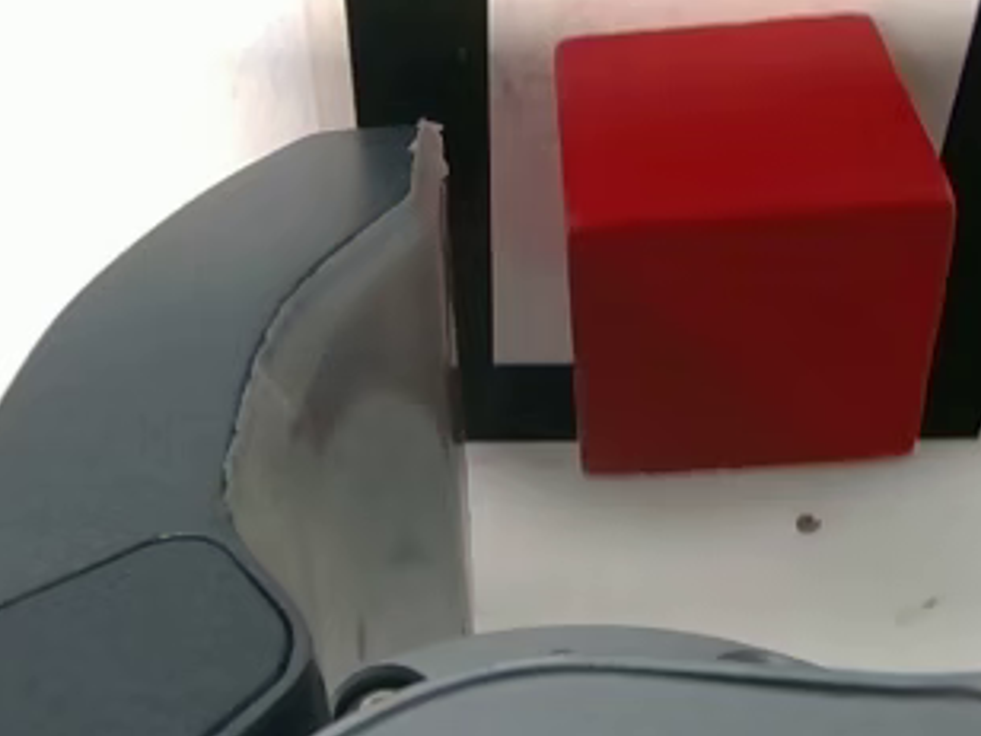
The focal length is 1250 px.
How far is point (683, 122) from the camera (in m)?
0.14
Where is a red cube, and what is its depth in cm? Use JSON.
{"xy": [759, 195], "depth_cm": 13.2}
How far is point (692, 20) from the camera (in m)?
0.16
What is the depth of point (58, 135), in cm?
17.3
